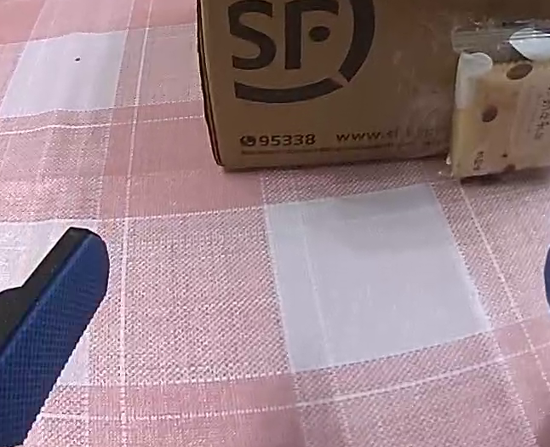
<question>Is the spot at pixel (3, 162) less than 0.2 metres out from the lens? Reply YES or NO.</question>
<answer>NO.</answer>
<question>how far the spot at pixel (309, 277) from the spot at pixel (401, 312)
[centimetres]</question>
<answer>~4.0 centimetres</answer>
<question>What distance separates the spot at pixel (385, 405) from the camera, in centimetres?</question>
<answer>Somewhere near 18.0 centimetres.</answer>
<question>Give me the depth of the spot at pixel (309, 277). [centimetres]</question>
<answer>Somewhere near 21.5 centimetres.</answer>
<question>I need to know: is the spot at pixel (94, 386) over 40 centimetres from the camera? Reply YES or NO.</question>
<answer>NO.</answer>
